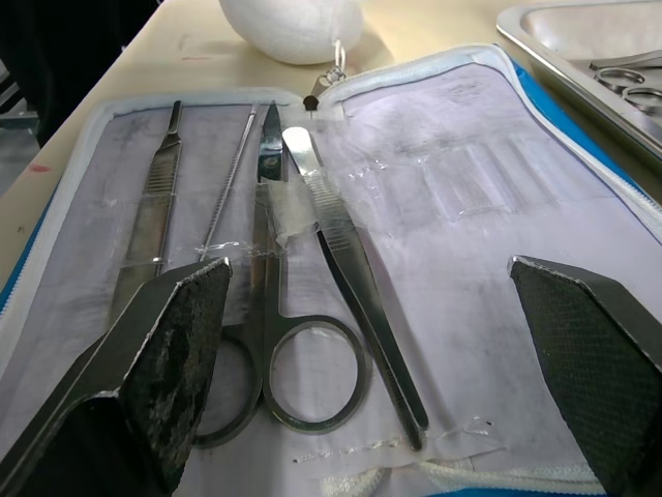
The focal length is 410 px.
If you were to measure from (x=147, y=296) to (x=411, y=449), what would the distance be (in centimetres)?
5.5

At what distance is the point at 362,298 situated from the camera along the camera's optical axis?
9.8cm

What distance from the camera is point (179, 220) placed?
0.391 ft

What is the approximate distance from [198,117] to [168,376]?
0.12m

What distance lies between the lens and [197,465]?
75 mm

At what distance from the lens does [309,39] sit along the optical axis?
7.59 inches

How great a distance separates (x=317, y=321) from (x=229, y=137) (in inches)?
3.37

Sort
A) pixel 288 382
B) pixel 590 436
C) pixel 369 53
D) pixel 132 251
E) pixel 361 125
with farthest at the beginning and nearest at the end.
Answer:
pixel 369 53 → pixel 361 125 → pixel 132 251 → pixel 288 382 → pixel 590 436

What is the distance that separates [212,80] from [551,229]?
169mm

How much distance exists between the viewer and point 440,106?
15.2 cm

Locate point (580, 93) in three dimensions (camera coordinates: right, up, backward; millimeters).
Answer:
(98, 59, -157)

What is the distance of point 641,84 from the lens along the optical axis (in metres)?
0.17

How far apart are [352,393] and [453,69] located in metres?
0.14

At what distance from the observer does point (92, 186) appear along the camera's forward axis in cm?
13.2

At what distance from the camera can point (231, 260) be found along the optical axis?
0.360 feet

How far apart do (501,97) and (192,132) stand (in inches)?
4.59

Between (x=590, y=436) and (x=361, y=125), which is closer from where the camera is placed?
(x=590, y=436)

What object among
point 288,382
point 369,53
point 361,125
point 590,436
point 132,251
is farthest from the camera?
point 369,53

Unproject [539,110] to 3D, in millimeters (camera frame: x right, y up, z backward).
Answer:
(78, 50, -151)

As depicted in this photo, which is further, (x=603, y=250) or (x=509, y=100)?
(x=509, y=100)

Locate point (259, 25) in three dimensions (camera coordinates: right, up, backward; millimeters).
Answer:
(-36, 110, -204)

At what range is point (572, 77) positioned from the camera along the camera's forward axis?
164 mm

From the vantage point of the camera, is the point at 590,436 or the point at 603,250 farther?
the point at 603,250
